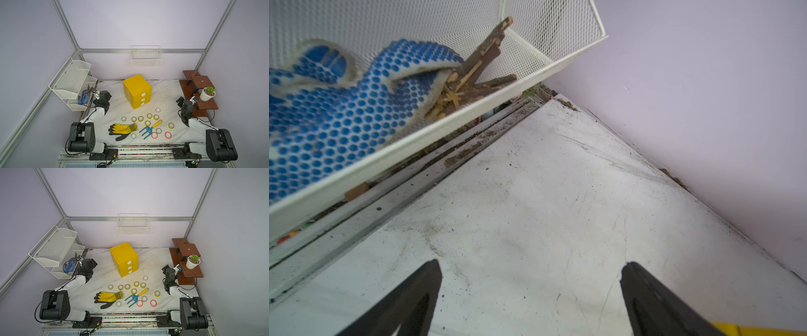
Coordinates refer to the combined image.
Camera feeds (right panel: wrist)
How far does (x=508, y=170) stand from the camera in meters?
0.297

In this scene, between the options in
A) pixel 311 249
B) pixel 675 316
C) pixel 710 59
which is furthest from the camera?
pixel 710 59

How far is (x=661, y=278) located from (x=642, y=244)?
0.149 ft

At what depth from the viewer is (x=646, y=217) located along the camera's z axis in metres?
0.320

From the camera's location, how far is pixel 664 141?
36.8 centimetres

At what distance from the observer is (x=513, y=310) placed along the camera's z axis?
0.208 m

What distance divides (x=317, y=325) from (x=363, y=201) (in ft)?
0.387

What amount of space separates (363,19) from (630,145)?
44.1 cm

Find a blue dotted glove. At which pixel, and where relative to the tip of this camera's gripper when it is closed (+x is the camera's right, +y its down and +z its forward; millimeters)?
(326, 116), offset (-103, -73, -2)

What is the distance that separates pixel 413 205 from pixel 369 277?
77 millimetres

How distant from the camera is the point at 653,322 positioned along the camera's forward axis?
0.070 meters

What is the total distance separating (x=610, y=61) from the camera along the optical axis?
352mm

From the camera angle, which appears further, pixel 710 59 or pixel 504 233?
pixel 710 59

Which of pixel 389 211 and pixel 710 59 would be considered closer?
pixel 389 211

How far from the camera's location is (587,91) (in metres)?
0.413

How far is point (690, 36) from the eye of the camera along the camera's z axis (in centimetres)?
26.9

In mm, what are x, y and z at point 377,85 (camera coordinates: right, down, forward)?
(-85, -41, 102)

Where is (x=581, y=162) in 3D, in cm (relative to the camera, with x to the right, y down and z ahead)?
(8.9, -0.6, 34.6)
